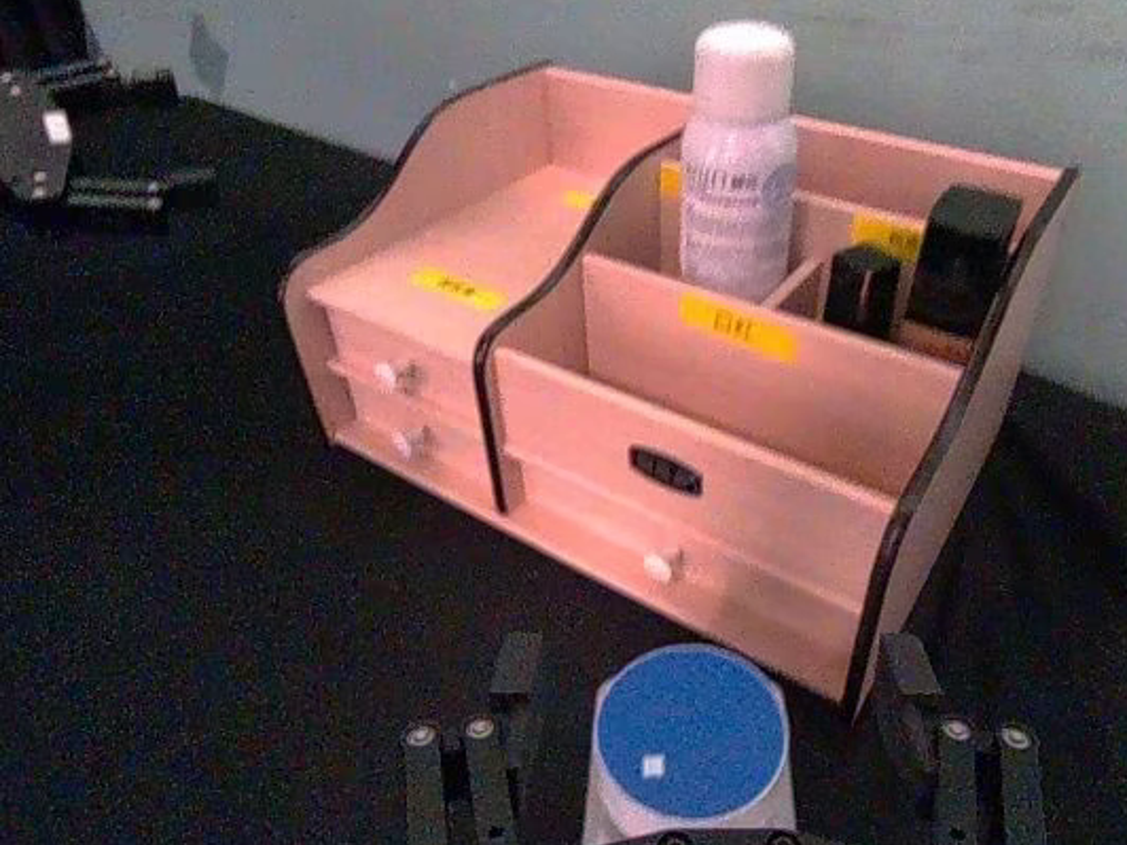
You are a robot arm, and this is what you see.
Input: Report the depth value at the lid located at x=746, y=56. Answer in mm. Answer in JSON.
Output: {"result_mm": 284}
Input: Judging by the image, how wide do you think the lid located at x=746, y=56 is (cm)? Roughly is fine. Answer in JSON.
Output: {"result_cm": 3}
